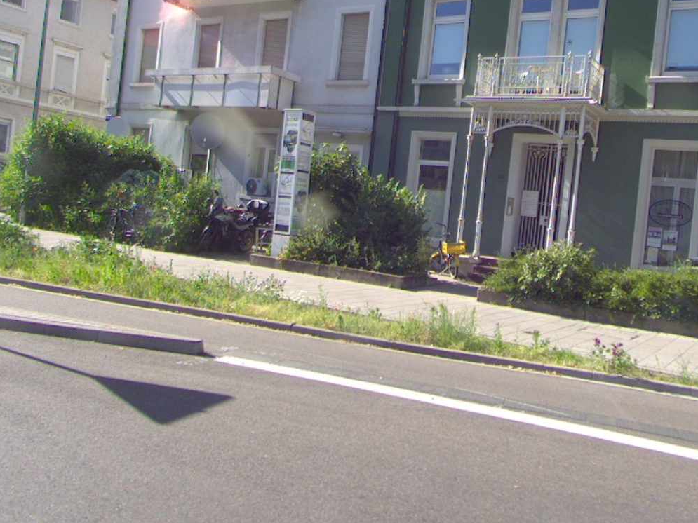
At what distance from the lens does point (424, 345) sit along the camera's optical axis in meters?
8.17

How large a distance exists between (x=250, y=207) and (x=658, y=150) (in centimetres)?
1254

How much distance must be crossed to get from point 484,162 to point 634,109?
3913 millimetres

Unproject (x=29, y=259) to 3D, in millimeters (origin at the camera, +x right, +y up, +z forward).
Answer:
(-5017, 42, 11280)

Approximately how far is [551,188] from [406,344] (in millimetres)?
10470

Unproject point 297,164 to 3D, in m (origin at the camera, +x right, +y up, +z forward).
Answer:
(-1.14, 2.09, 15.45)

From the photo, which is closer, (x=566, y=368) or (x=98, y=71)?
(x=566, y=368)

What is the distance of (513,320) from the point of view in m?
10.9

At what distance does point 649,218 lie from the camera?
1555 cm

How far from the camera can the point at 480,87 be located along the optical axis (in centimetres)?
1641

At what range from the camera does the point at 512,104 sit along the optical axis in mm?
15742

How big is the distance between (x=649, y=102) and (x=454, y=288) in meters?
6.13

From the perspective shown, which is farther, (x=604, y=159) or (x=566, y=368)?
(x=604, y=159)

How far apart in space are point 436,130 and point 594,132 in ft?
14.4

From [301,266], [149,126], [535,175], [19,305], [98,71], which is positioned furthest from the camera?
[98,71]

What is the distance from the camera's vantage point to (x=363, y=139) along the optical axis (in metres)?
19.9

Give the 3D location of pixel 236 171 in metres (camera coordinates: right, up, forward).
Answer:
(-3.65, 2.87, 22.87)

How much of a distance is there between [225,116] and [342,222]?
9037 mm

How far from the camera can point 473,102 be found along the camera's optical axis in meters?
16.2

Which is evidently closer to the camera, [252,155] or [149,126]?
[252,155]

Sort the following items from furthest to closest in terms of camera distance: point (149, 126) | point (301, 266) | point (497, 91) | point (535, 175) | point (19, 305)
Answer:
point (149, 126) > point (535, 175) > point (497, 91) > point (301, 266) > point (19, 305)

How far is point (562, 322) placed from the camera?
11144 mm

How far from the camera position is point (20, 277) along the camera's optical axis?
1030cm
